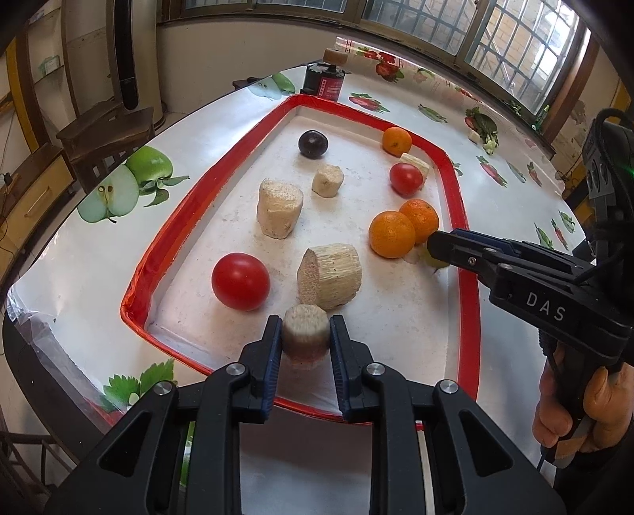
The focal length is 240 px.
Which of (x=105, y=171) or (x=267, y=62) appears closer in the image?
(x=105, y=171)

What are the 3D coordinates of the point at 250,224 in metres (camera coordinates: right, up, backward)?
(-0.038, 0.025, -0.170)

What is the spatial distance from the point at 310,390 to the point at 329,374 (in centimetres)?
1.4

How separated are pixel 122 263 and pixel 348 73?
0.603m

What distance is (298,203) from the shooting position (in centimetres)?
14.8

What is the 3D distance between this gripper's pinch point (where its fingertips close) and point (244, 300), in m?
0.035

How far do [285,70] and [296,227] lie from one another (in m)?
0.322

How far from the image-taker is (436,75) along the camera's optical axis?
15.02 inches

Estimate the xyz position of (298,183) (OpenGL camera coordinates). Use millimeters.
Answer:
(-5, 65, -201)

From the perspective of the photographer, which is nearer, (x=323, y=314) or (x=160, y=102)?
(x=323, y=314)

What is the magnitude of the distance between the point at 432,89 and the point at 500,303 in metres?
0.630

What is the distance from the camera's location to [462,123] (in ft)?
1.494

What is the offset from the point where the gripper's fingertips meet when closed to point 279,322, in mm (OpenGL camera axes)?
(-11, 6, 22)

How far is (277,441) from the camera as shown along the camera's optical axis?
0.333 feet

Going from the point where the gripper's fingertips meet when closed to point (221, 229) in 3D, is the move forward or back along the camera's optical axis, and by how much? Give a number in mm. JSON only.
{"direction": "forward", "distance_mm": 33}

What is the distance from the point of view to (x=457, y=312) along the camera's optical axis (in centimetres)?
16.0

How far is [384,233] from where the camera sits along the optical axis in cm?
15.7

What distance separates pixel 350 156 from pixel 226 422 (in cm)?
25.0

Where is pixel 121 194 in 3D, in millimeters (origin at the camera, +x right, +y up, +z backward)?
(-147, 53, -151)

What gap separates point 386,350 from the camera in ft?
0.457

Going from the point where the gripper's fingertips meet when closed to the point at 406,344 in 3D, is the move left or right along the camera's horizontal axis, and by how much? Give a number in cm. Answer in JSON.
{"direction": "right", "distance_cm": 6.7}

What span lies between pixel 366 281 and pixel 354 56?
594mm

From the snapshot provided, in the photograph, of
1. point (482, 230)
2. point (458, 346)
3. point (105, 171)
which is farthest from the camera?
point (105, 171)

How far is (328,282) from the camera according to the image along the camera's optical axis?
0.124m

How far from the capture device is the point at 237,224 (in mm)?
168

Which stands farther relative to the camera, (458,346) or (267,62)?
(267,62)

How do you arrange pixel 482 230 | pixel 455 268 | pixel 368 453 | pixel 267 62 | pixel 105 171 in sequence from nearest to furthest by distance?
pixel 368 453
pixel 455 268
pixel 482 230
pixel 105 171
pixel 267 62
